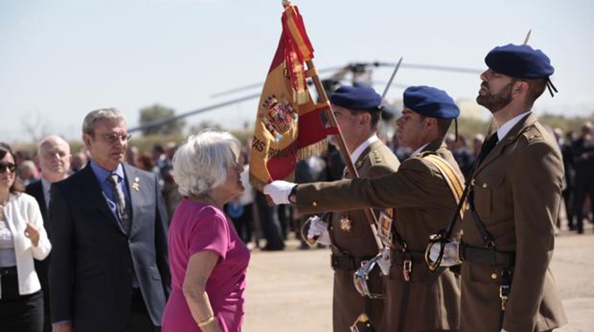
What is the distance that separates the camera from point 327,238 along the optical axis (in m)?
10.3

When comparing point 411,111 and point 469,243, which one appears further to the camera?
point 411,111

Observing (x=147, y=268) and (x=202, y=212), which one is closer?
(x=202, y=212)

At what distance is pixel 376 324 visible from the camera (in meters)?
9.69

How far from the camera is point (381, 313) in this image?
9741mm

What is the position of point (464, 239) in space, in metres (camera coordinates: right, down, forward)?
(0.80, 0.35, 7.88)

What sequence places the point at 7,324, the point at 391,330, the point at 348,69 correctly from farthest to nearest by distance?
the point at 348,69, the point at 7,324, the point at 391,330

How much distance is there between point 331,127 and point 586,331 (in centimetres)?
609

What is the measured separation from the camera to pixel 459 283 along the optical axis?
9.03 meters

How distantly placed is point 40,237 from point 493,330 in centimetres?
448

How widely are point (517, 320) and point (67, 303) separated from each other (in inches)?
122

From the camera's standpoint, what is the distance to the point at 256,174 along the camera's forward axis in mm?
8573

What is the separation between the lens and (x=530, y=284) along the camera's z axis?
709cm

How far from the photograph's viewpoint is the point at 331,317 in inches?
671

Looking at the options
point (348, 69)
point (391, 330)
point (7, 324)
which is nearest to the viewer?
point (391, 330)

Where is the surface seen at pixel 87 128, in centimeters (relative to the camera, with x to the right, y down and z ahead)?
(-124, -22, 978)

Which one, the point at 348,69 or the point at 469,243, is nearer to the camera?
the point at 469,243

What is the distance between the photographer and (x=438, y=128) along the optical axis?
9239 millimetres

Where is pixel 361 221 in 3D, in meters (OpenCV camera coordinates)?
(0.38, 0.33, 9.72)

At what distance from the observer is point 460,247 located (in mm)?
7920

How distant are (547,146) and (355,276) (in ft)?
7.52

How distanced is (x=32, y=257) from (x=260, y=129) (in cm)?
318

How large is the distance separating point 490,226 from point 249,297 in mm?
12983
